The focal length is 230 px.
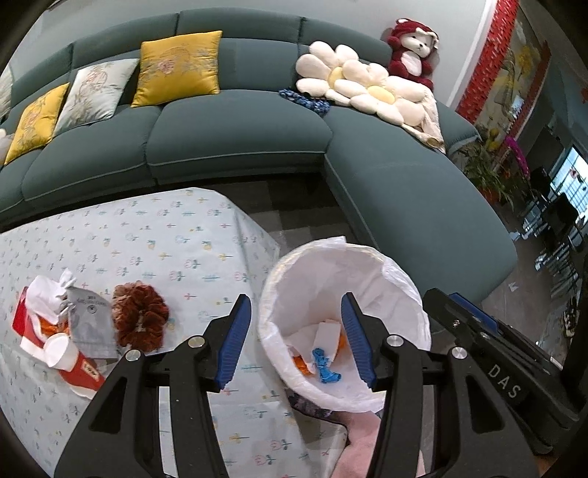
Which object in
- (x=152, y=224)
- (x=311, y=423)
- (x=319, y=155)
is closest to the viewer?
(x=311, y=423)

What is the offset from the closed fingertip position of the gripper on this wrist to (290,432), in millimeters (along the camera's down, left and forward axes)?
(191, 5, 61)

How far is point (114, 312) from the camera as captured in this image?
0.221 m

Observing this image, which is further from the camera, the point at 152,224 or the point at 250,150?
the point at 250,150

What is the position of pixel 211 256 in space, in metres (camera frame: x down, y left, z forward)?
(0.026, 0.126, 0.323)

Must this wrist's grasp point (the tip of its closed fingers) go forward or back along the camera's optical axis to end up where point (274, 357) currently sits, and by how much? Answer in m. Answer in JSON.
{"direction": "forward", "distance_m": 0.092}

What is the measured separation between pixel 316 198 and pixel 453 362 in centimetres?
110.3

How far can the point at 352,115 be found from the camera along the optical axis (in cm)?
92.5

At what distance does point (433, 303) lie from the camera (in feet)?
0.423

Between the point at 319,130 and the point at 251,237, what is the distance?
58.5 centimetres

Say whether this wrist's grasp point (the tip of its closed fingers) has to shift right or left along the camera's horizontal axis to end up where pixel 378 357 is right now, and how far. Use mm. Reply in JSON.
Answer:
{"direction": "right", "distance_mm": 32}

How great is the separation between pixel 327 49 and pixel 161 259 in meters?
1.345

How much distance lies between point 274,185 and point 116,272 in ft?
3.081

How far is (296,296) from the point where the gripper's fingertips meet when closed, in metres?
0.295

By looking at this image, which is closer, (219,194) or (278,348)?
(278,348)

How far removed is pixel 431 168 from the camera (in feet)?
2.449

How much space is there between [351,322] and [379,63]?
1.718 metres

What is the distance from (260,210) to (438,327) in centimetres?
84.0

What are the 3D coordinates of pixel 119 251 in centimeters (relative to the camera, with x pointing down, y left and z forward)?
(2.2, 28.8, 28.9)

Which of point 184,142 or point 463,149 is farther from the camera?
point 463,149

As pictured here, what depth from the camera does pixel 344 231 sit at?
1.039m

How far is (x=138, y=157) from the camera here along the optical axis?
1.977 ft

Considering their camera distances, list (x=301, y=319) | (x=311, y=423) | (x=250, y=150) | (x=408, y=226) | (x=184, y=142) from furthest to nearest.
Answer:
(x=250, y=150) > (x=184, y=142) > (x=408, y=226) > (x=301, y=319) > (x=311, y=423)

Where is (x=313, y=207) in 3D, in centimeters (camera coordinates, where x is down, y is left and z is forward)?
(-15.1, -8.9, 109.5)

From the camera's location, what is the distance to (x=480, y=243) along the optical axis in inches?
22.45

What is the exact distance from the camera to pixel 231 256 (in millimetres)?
331

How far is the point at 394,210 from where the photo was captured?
58.0 centimetres
